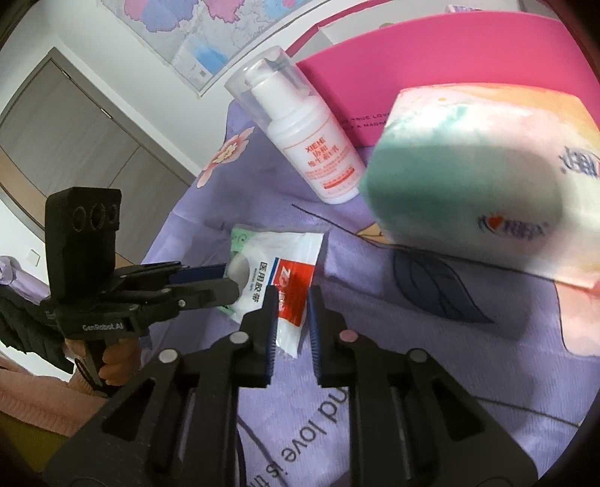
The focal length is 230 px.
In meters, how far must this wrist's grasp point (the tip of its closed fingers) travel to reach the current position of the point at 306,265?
0.021

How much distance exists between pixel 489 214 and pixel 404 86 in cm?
10.1

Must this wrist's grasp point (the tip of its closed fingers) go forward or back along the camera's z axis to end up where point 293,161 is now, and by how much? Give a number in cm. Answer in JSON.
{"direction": "forward", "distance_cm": 2.0}

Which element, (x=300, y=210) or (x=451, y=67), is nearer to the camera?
(x=451, y=67)

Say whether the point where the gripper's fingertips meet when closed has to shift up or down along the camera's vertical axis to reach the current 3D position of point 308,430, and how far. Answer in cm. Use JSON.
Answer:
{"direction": "down", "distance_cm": 6.7}

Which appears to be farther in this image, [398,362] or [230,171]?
[230,171]

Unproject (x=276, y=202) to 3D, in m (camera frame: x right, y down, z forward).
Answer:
(-0.013, -0.030, 0.216)

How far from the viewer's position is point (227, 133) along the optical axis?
0.552 meters

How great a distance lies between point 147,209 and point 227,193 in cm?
119.3

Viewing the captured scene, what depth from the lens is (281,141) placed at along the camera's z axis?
138mm

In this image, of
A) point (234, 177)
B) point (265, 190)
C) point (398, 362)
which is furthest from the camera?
point (234, 177)

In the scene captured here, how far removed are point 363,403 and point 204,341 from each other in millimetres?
166

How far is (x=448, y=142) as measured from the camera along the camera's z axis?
67 mm

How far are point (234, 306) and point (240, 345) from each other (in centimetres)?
8.9

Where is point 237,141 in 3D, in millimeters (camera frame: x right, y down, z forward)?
(-114, -197, 452)

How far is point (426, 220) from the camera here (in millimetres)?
81

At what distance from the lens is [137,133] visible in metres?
1.079

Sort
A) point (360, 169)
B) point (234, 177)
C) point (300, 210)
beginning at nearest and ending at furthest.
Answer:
point (360, 169)
point (300, 210)
point (234, 177)

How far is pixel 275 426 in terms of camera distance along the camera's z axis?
10.0cm

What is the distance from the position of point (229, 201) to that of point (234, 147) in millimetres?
208

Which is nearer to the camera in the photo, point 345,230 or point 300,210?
point 345,230

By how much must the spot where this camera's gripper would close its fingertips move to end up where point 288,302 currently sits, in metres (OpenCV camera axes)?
(-0.003, 0.004, 0.005)

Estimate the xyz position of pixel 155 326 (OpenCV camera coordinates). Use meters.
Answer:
(-0.179, 0.120, 0.249)

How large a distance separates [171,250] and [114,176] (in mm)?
1157

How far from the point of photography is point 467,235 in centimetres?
7.1

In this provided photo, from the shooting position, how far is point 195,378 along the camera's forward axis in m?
0.063

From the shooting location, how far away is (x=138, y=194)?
1158 millimetres
